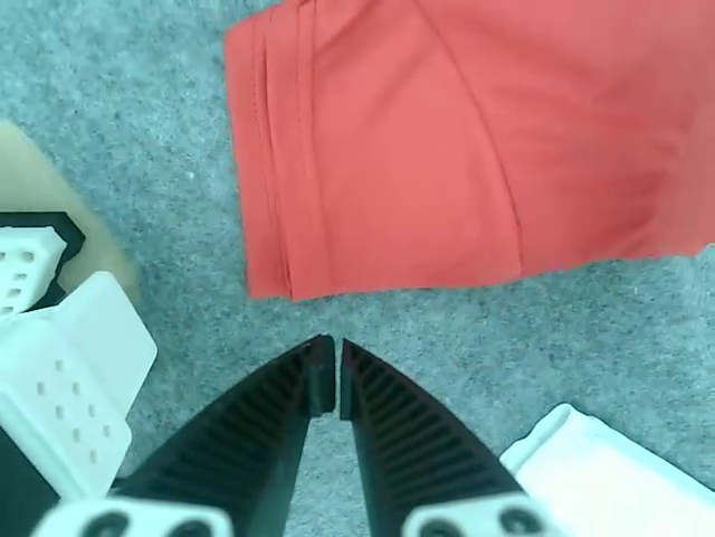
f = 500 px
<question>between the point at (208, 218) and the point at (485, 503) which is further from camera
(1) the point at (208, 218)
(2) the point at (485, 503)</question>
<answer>(1)</answer>
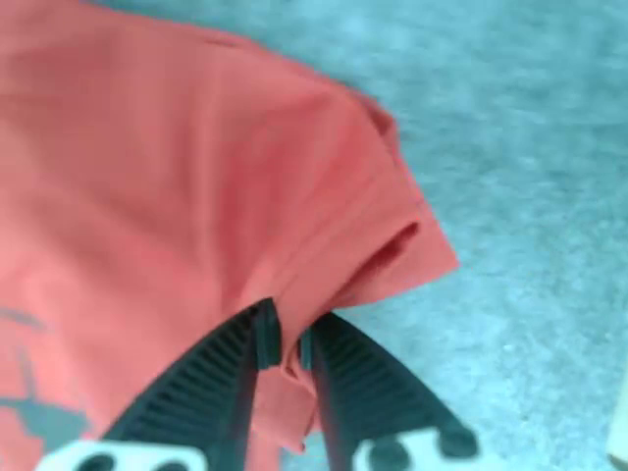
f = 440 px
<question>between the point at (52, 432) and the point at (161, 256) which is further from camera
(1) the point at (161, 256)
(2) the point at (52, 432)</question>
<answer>(2)</answer>
